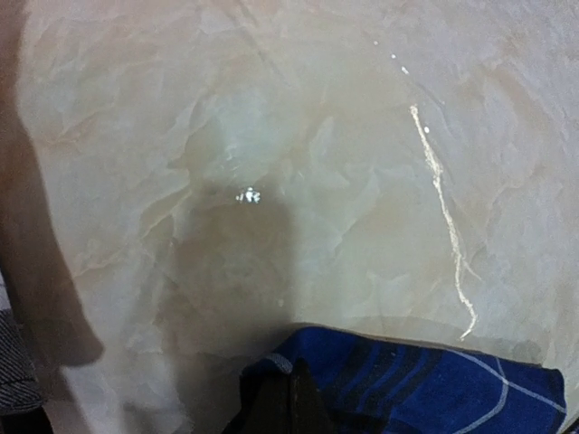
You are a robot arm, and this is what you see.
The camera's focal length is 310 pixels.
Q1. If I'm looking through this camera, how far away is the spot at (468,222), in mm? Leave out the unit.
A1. 117

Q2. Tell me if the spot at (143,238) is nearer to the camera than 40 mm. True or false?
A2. False

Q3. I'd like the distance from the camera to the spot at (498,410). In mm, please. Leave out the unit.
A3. 118

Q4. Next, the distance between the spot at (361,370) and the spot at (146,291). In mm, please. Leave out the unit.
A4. 86

